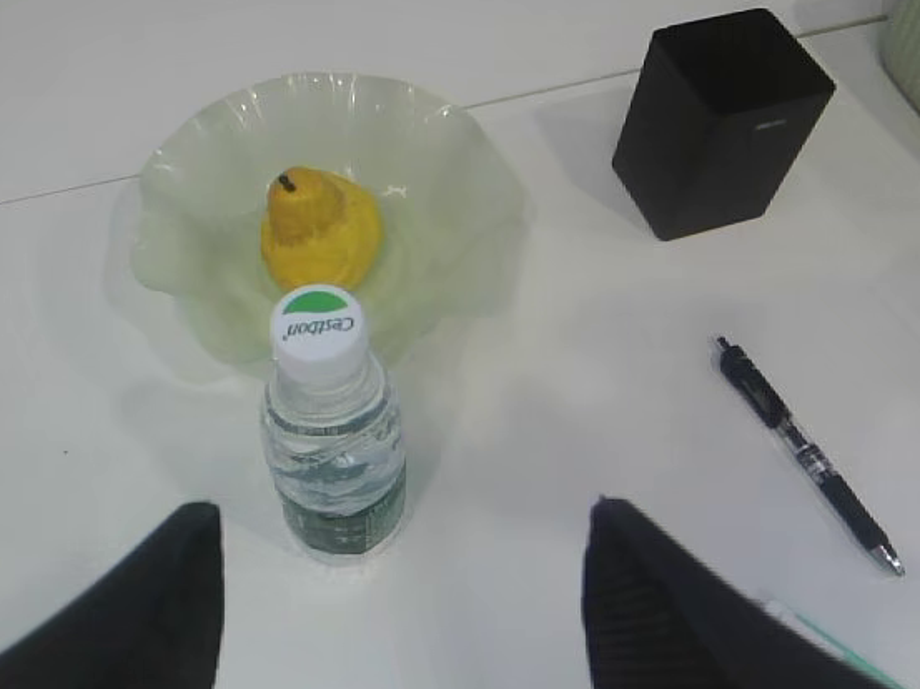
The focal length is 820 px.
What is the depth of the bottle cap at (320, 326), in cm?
27.6
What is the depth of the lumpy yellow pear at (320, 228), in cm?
46.2
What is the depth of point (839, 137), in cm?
55.7
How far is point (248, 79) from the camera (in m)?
0.59
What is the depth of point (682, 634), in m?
0.09
